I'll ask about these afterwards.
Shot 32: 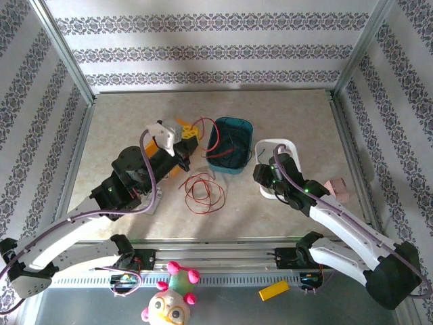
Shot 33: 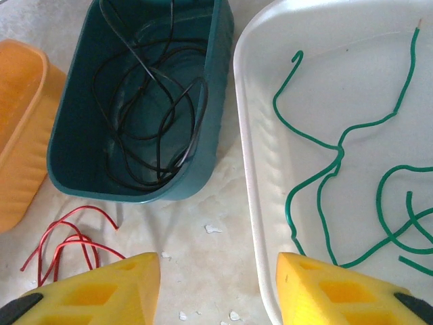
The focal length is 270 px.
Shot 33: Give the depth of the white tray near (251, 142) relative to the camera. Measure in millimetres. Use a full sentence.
The estimated depth of the white tray near (251, 142) from the camera is 178 mm.
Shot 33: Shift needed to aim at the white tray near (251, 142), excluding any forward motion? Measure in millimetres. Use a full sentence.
The alignment correction needed for the white tray near (251, 142) in the tool frame is 23 mm to the right and 9 mm up.
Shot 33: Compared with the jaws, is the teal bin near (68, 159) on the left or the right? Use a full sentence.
With the gripper as reference, the teal bin near (68, 159) sits to the left.
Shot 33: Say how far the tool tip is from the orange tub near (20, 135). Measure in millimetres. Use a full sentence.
From the end effector fingertips to the orange tub near (20, 135) it is 297 mm.
